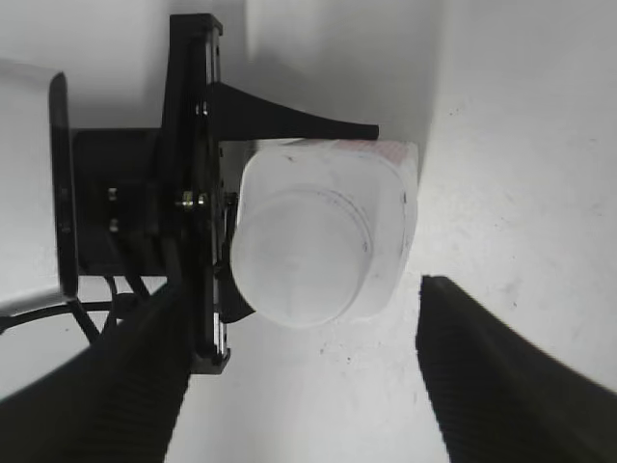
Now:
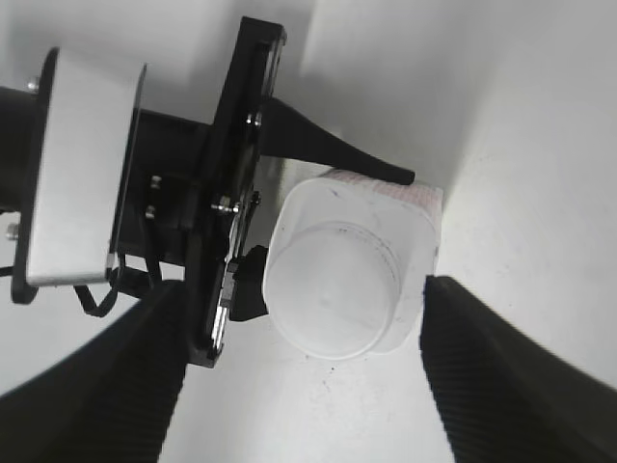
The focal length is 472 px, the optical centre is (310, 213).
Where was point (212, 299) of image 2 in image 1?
[206, 305]
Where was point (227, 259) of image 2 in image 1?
[213, 263]
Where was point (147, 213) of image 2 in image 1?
[112, 227]
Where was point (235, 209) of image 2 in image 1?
[201, 202]
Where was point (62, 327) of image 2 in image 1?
hidden
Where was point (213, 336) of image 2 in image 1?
[215, 341]
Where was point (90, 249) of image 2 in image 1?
[39, 265]
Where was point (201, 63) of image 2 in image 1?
[151, 75]
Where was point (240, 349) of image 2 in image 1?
[253, 356]
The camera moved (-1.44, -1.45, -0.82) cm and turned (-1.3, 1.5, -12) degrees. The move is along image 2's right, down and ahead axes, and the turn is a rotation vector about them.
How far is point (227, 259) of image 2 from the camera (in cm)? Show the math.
Same point in image 1: (213, 263)
Lens distortion: small
Corrected for the turn = (213, 263) rotated by (1.3, -1.5, 12) degrees = (193, 230)
Parallax in x = 193 − 227 = -34 px
Pixels from centre = 193 − 310 = -117 px
Depth = (focal length × move right − pixels from centre × move ahead) / parallax = (472 × (-1.44) − (-117) × (-0.82)) / (-34) = (-679.68 − 95.94) / (-34) = -775.62 / (-34) = 22.8 cm
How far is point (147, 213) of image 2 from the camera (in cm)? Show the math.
Same point in image 1: (112, 227)
Lens distortion: small
Corrected for the turn = (112, 227) rotated by (1.3, -1.5, 12) degrees = (100, 173)
Parallax in x = 100 − 147 = -47 px
Pixels from centre = 100 − 310 = -210 px
Depth = (focal length × move right − pixels from centre × move ahead) / parallax = (472 × (-1.44) − (-210) × (-0.82)) / (-47) = (-679.68 − 172.2) / (-47) = -851.88 / (-47) = 18.1 cm
